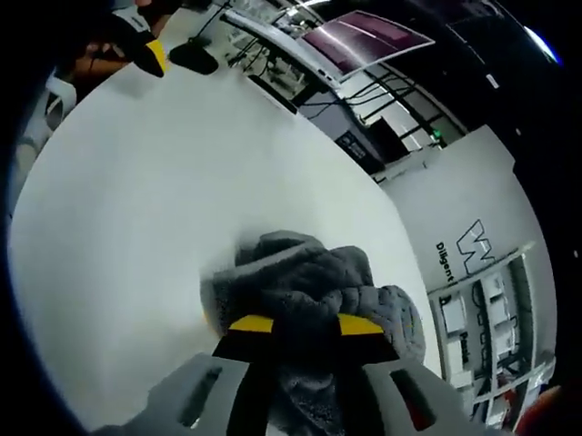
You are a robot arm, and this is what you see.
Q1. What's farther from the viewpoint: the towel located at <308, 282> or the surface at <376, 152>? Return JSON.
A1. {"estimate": "surface at <376, 152>"}

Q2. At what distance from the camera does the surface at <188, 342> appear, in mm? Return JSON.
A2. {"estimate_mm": 89}

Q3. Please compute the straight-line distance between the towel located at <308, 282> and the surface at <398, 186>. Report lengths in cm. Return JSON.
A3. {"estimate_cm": 269.9}

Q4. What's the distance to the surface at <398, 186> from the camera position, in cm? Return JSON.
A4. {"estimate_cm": 239.1}

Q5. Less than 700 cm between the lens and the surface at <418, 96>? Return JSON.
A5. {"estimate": true}

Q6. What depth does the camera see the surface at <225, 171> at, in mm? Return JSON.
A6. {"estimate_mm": 178}

